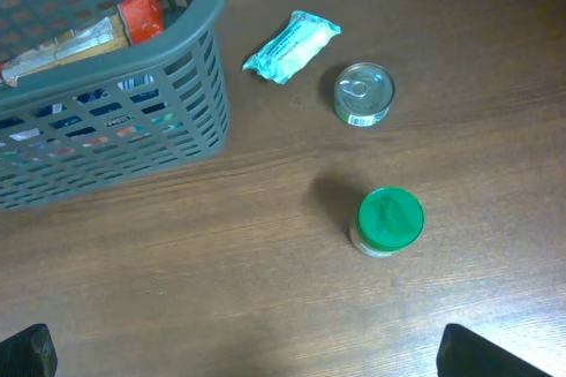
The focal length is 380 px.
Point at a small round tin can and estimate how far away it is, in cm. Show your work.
Pixel: (364, 84)
Endpoints: (364, 62), (364, 126)
Apparent size = 126 − 62 = 64 px
Physical size ≈ 8.2 cm
Distance = focal length × physical size / apparent size = 380 × 8.2 / 64 = 48.7 cm
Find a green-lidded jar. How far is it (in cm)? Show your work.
Pixel: (387, 224)
Endpoints: (361, 206), (414, 241)
Apparent size = √((414 − 361)² + (241 − 206)²) = 64 px
Physical size ≈ 6.2 cm
Distance = focal length × physical size / apparent size = 380 × 6.2 / 64 = 36.8 cm
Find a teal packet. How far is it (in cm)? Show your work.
Pixel: (288, 52)
Endpoints: (278, 36), (306, 63)
Apparent size = √((306 − 278)² + (63 − 36)²) = 39 px
Physical size ≈ 5.5 cm
Distance = focal length × physical size / apparent size = 380 × 5.5 / 39 = 53.6 cm
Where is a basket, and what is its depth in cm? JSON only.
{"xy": [114, 117], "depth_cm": 31.5}
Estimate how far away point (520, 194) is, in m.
0.452
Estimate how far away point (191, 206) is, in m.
0.504
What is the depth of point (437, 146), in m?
0.479
